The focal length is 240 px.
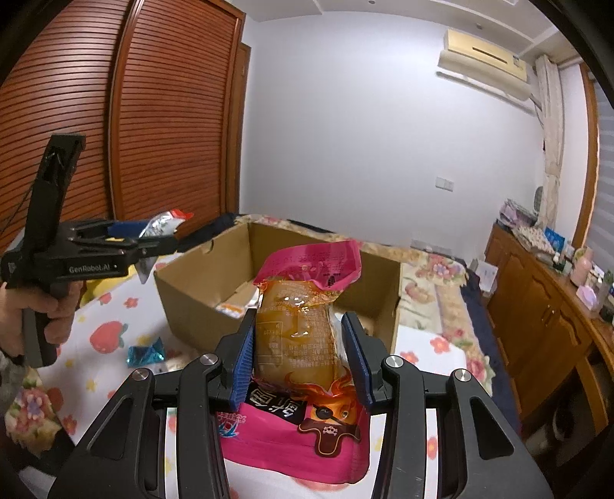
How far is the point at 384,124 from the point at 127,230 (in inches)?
79.46

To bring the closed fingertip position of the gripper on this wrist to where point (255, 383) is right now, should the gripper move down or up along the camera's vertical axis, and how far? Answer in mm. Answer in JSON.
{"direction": "down", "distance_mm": 21}

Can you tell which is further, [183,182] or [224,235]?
[183,182]

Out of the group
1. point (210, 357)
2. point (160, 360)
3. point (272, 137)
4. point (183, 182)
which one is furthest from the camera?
point (272, 137)

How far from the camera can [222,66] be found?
0.920m

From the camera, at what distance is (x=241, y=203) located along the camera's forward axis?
247.7 cm

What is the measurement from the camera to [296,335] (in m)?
0.092

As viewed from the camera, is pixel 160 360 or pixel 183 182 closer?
pixel 160 360

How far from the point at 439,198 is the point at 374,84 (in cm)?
112.7

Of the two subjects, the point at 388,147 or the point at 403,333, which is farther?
the point at 388,147

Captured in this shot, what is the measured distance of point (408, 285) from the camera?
3.357 ft

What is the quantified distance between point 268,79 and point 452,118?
1710 millimetres

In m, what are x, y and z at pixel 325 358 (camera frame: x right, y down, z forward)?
(0.010, 0.043, 0.090)

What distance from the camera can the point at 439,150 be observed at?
1.591m

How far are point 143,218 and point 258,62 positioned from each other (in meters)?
1.998

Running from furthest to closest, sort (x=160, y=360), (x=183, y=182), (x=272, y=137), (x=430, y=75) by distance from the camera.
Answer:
1. (x=272, y=137)
2. (x=430, y=75)
3. (x=183, y=182)
4. (x=160, y=360)

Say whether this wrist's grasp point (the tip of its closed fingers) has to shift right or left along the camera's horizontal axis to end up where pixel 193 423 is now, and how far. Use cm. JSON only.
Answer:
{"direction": "left", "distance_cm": 3.0}

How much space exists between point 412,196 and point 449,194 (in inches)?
13.94

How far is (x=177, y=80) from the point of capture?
72.1 cm

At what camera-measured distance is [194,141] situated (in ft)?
3.199

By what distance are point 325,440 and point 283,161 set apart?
7.477 feet

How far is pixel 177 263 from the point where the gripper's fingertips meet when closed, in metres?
0.256

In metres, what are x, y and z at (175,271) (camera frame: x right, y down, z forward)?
(-0.181, 0.026, 0.308)

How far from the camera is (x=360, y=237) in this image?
7.141ft

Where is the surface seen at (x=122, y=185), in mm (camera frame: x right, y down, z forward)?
(-671, -260, 679)

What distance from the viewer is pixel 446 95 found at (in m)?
1.353

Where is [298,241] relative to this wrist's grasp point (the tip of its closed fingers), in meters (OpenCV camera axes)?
(-0.004, -0.060, 0.305)
